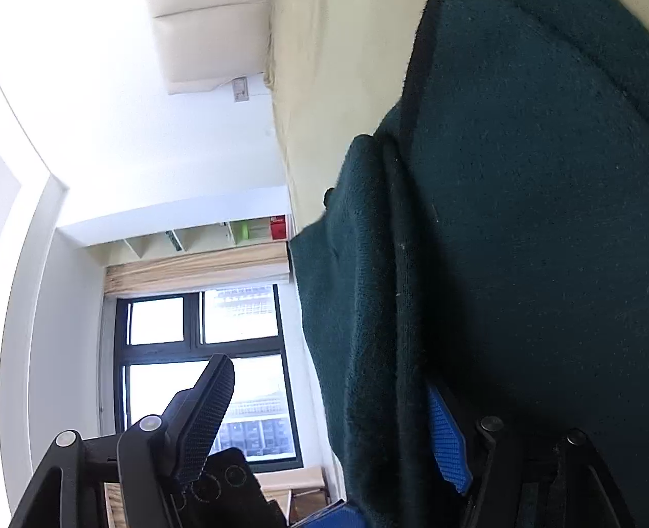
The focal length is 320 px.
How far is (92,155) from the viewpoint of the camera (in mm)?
1842

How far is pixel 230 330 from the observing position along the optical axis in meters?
2.668

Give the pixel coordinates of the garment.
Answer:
[558,254]

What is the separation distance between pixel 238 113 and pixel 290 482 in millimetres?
2548

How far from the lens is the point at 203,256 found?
101.63 inches

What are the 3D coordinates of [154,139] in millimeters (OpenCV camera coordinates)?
(-1203, -904, 1902)

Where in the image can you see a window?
[206, 357]

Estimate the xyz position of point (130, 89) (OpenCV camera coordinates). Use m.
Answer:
(-1.228, -1.131, 1.513)

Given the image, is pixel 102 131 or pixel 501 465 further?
pixel 102 131

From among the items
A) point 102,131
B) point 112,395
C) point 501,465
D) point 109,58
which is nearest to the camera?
point 501,465

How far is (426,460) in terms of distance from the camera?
0.288 ft

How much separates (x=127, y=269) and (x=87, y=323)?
0.652m

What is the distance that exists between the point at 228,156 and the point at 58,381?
2.190m

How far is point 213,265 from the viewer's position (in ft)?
8.414

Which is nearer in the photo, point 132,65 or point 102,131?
point 132,65

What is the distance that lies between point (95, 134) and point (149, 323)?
1.786m

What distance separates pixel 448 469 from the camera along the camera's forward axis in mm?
70

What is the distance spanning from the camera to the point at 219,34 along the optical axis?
120.7cm

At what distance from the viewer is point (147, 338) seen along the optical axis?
261.2 centimetres
